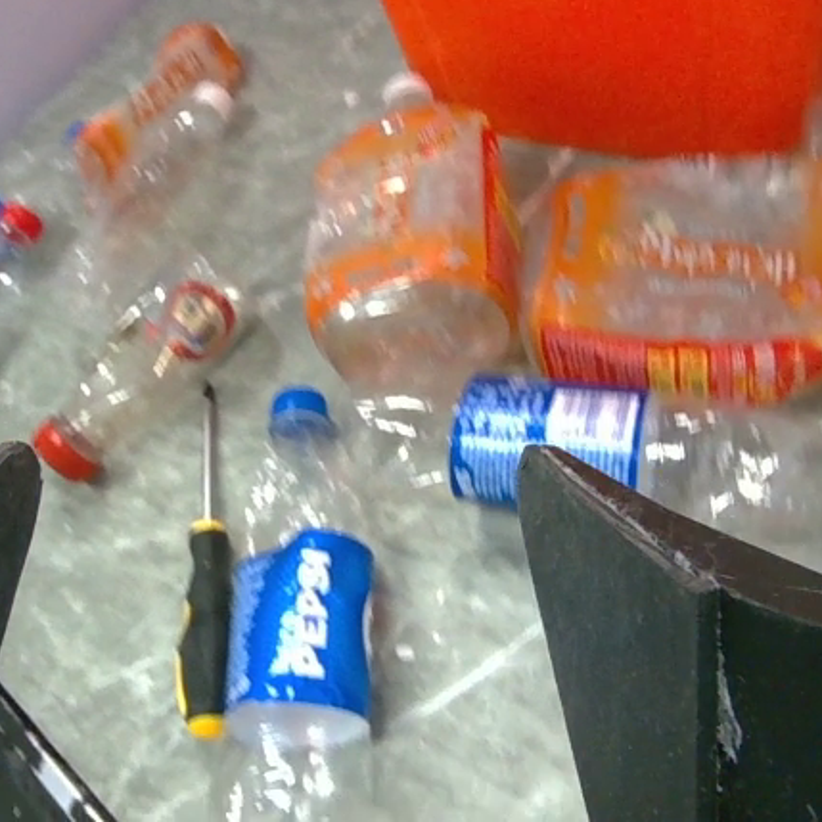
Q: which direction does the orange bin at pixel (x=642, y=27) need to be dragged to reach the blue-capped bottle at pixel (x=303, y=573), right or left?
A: left
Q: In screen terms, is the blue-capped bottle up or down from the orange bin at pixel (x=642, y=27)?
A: down
